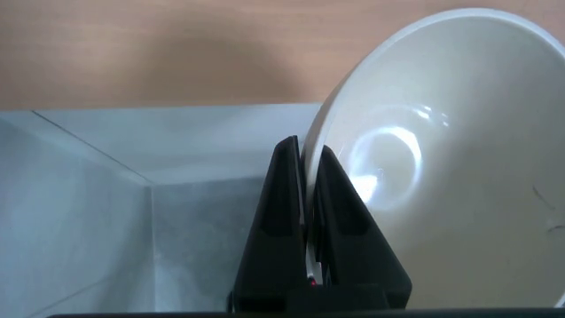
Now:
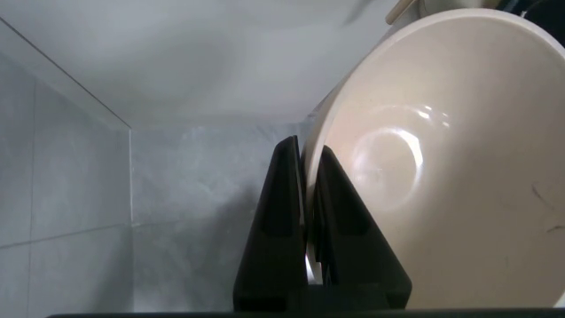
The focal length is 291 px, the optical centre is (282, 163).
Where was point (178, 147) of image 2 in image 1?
[184, 193]
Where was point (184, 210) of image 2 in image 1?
[189, 245]
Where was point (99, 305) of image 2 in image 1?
out of view
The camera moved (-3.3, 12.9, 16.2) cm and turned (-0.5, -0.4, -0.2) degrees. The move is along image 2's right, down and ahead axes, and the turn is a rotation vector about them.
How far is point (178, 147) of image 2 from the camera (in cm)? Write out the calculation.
In image 1: (184, 193)
Lens distortion: small
With the camera's turn undone = (184, 193) rotated by (0.5, 0.4, 0.2) degrees = (186, 190)
Shift in y = 190 - 147 = 43 px
Pixels from centre = 190 - 163 = 27 px
Depth = (focal length · move down - pixels from centre · move ahead) / shift = (291 · 12.9 - 27 · 16.2) / 43 = (3753.9 - 437.4) / 43 = 3316.5 / 43 = 77.1 cm
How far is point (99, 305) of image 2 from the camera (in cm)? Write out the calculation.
In image 1: out of view, so can't triangulate
Estimated depth ≈ 52.6 cm
